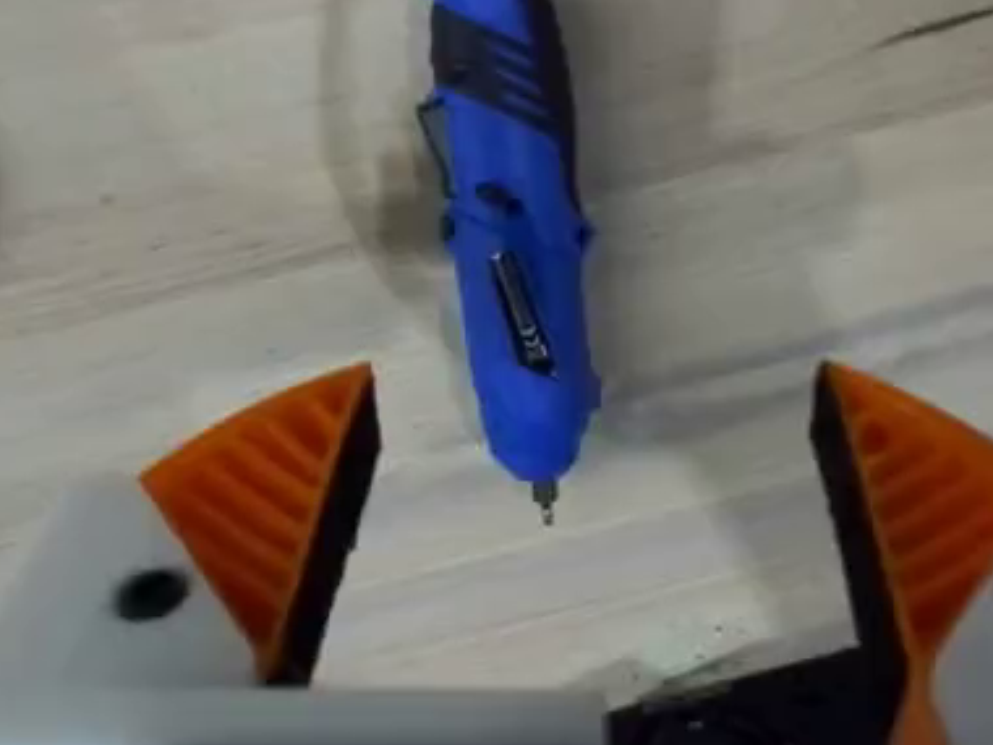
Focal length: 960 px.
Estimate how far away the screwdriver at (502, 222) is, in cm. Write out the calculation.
Physical span ≈ 5.0 cm
Endpoints: (444, 230), (582, 213)
Span in pixels = √((582 − 444)² + (230 − 213)²) = 139 px
Depth = focal length × physical span ÷ span in pixels = 960 × 5.0 ÷ 139 = 34.5 cm
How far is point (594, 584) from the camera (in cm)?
43.3
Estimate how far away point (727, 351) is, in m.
0.404
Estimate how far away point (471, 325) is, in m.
0.353
